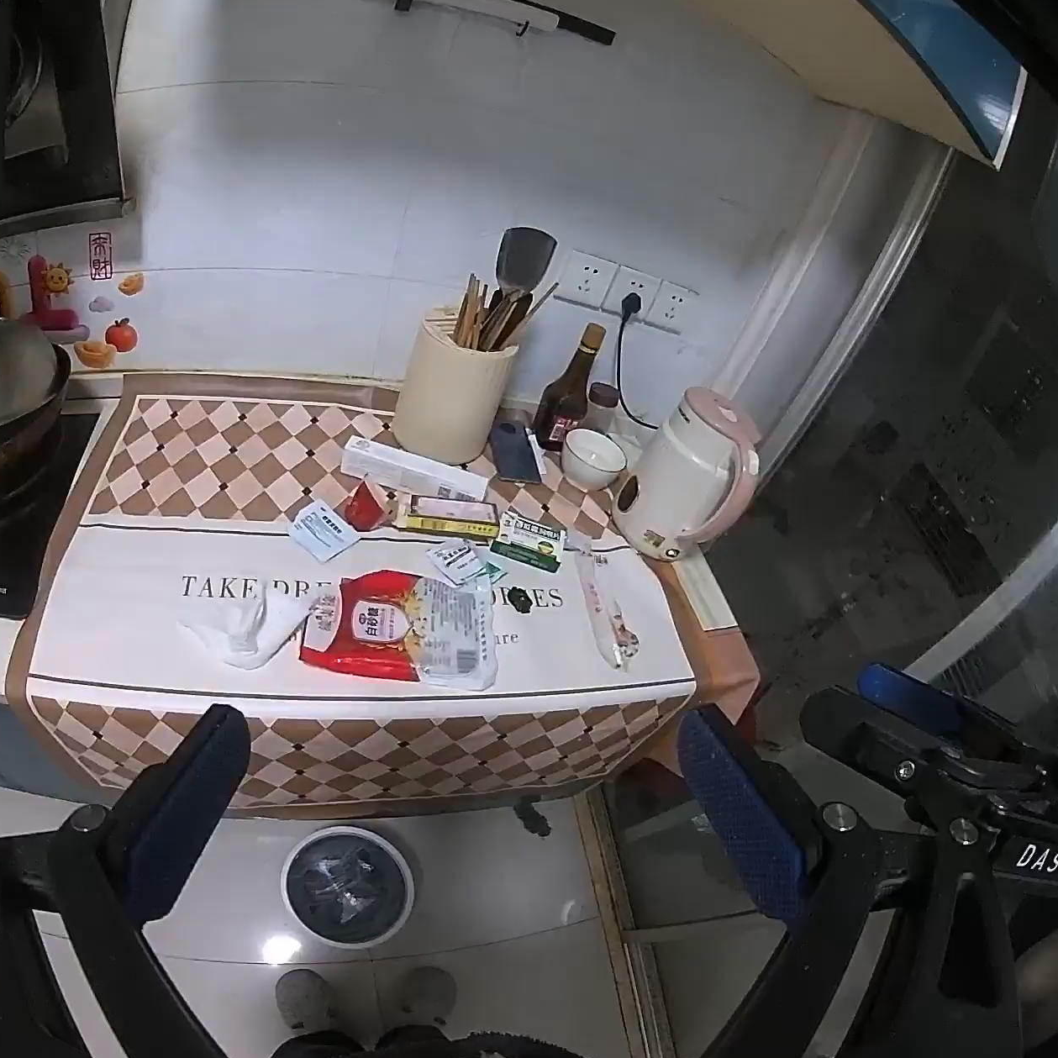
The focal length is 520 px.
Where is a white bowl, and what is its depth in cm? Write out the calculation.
Pixel: (592, 456)
Opposite edges: (564, 439), (614, 480)
Size in the image = √((614 − 564)² + (480 − 439)²) = 65 px
Actual size ≈ 10.9 cm
Depth = focal length × actual size / size in the image = 520 × 10.9 / 65 = 87.2 cm
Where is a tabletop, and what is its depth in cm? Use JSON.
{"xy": [122, 648], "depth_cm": 46.4}
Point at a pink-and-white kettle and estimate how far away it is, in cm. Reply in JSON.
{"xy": [686, 472], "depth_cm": 66.0}
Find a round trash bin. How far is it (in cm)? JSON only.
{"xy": [347, 885], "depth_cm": 92.7}
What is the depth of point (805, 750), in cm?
67.8
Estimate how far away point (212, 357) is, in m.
0.732
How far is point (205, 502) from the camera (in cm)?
62.3
